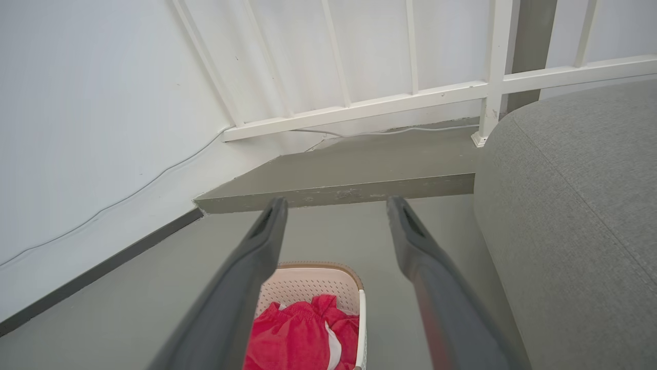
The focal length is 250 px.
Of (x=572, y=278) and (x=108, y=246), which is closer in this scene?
(x=572, y=278)

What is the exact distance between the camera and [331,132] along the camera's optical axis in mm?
1025

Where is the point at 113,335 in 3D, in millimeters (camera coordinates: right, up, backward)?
(-566, -403, -615)

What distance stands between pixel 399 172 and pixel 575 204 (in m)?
0.492

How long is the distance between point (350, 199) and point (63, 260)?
0.930 metres

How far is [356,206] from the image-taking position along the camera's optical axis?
0.767 meters

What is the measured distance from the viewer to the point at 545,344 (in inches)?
10.27

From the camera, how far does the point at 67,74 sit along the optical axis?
60.0cm

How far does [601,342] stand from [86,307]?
1.132 m

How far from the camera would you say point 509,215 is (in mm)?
342

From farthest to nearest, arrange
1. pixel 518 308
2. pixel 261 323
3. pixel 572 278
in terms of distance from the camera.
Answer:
pixel 261 323, pixel 518 308, pixel 572 278

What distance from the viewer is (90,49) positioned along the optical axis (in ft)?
1.995

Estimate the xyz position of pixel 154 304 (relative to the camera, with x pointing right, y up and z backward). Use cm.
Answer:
(-47.9, -33.9, -66.2)

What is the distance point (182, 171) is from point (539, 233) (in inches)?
37.21

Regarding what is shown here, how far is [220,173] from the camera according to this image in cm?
93.1

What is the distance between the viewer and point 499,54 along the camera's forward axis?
0.600 meters

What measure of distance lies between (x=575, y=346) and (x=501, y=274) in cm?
17.4

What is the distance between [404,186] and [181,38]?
773 mm

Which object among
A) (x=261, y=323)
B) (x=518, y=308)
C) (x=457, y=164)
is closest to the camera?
(x=518, y=308)

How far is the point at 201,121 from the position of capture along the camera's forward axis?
826 mm

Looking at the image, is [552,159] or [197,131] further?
[197,131]

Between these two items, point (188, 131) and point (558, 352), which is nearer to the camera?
point (558, 352)

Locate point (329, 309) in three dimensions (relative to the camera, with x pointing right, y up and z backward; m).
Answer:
(0.000, -0.249, -0.482)
